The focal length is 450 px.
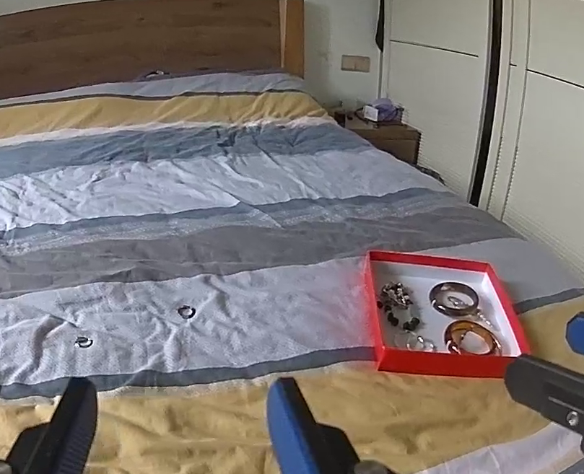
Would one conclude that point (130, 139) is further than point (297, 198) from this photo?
Yes

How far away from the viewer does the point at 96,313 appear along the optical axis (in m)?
0.522

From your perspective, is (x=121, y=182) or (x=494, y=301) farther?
(x=121, y=182)

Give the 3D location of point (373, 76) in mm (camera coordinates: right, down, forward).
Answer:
(482, -873, 2318)

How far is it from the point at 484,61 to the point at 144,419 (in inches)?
70.06

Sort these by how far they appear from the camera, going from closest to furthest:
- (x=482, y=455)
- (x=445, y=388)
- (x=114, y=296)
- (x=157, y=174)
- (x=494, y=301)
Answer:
(x=482, y=455) < (x=445, y=388) < (x=114, y=296) < (x=494, y=301) < (x=157, y=174)

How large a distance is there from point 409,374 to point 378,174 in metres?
0.691

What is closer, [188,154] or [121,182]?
[121,182]

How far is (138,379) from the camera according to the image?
43.2 cm

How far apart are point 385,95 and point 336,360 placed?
2.092 meters

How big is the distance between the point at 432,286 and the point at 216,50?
163.3 cm

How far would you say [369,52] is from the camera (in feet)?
7.383

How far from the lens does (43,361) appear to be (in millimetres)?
428

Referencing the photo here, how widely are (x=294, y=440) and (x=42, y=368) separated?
0.433 metres

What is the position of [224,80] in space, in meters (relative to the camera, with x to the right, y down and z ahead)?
(-0.254, -0.646, 1.733)

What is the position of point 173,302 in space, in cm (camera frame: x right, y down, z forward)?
(-15.5, 8.7, 56.5)

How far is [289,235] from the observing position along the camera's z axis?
76.0 centimetres

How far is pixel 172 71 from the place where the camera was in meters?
1.847

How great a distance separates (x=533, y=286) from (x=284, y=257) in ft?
1.438

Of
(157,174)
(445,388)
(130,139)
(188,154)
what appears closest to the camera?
(445,388)

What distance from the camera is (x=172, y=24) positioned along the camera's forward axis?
69.62 inches

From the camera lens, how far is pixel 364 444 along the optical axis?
39.3 centimetres

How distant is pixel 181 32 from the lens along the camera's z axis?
179.7 cm
